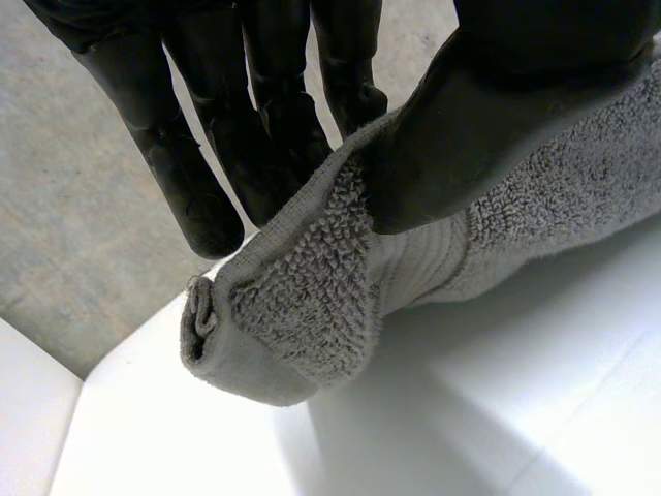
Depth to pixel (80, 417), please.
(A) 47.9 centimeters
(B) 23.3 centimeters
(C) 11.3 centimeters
(A)
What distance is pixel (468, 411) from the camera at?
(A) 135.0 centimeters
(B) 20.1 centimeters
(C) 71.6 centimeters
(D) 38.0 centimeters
(B)
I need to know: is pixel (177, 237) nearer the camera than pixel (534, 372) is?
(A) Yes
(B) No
(B)
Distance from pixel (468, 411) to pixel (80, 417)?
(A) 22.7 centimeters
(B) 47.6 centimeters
(B)
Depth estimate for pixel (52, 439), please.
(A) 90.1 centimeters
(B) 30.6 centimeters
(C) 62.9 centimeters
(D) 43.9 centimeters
(D)
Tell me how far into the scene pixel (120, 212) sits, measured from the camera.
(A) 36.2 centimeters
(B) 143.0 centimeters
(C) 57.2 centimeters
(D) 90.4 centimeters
(C)
